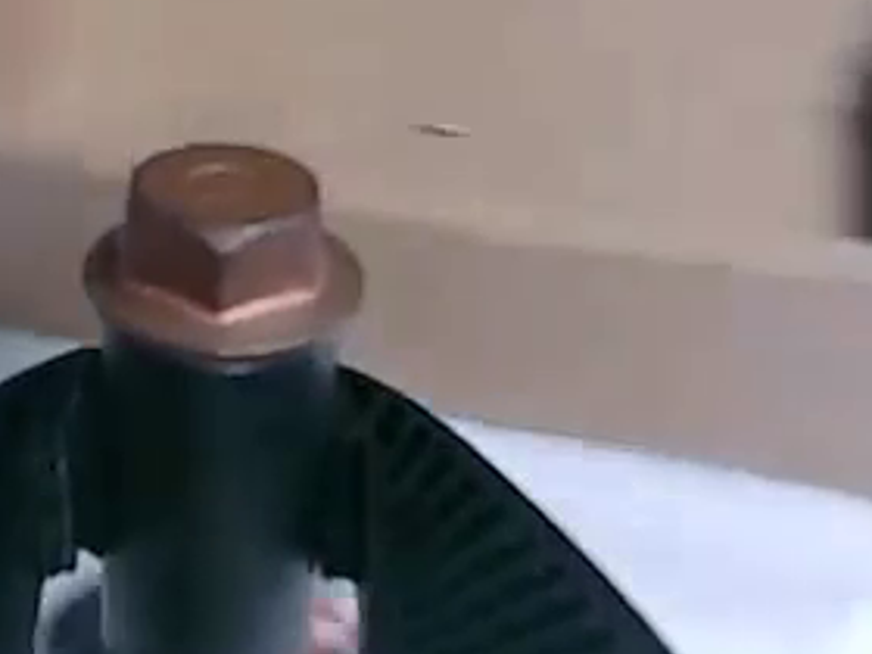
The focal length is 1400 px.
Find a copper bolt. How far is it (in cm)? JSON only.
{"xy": [222, 263], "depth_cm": 11.2}
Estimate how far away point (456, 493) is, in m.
0.118
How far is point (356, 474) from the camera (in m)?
0.126
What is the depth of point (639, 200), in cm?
24.8
